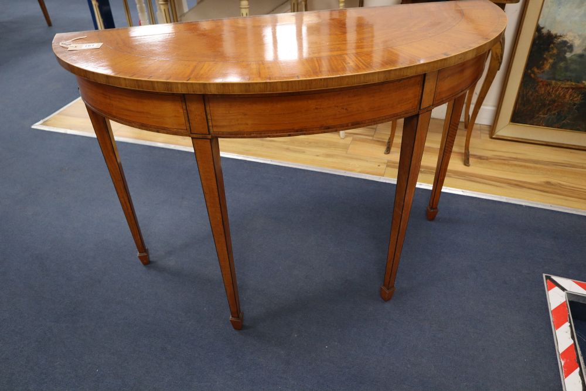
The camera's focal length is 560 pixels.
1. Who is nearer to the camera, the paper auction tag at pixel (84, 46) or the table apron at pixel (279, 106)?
the table apron
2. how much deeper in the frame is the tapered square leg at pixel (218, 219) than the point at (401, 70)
approx. 0.24 meters
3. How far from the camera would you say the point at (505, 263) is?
approx. 2.06 meters
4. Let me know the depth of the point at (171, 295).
approx. 1.98 meters
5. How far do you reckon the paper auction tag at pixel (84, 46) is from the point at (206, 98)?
approx. 0.50 meters
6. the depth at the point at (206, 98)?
approx. 1.34 meters
